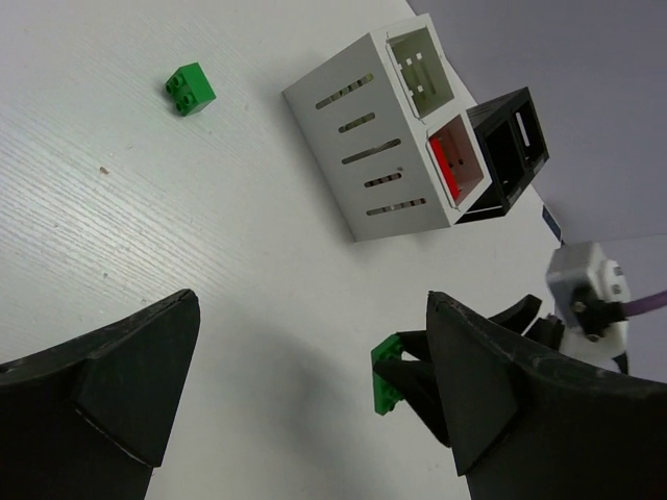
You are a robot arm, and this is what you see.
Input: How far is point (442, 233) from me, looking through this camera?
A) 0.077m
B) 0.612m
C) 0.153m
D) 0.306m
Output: B
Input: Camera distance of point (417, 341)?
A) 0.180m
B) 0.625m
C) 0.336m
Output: C
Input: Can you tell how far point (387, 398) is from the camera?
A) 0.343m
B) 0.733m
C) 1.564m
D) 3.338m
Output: A
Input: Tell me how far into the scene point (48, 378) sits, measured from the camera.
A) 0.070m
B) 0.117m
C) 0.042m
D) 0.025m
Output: A
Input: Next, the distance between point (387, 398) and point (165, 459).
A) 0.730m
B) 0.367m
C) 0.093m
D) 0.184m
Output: D
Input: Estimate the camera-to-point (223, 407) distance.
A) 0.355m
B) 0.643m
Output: A
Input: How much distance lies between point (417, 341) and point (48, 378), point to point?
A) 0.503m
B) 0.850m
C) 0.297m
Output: C
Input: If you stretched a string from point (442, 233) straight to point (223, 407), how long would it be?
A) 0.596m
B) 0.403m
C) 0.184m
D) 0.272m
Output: B
